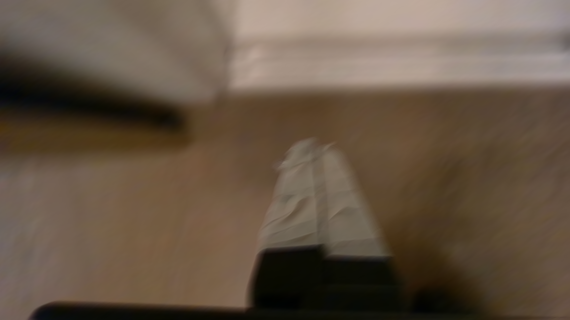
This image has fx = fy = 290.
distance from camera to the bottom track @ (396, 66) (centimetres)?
65.8 cm
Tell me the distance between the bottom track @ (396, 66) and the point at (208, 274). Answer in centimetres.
69.0 cm
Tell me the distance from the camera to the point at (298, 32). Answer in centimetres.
63.5 cm
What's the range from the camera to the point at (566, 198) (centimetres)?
76.9 cm
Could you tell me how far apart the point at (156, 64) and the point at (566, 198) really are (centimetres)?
103.3 cm
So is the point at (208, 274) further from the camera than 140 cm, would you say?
No
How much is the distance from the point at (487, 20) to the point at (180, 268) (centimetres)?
95.0 cm
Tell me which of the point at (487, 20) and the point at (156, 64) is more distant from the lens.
The point at (487, 20)
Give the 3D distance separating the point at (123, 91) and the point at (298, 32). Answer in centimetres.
37.7 cm
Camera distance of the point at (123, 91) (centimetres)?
48.7 cm
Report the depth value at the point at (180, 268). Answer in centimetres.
74.4 cm
